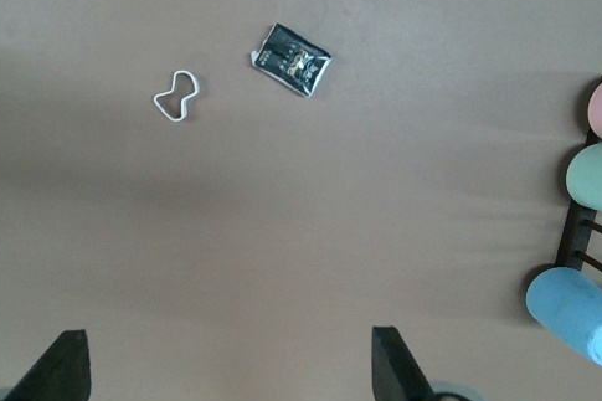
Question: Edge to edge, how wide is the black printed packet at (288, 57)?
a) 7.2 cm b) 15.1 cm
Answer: a

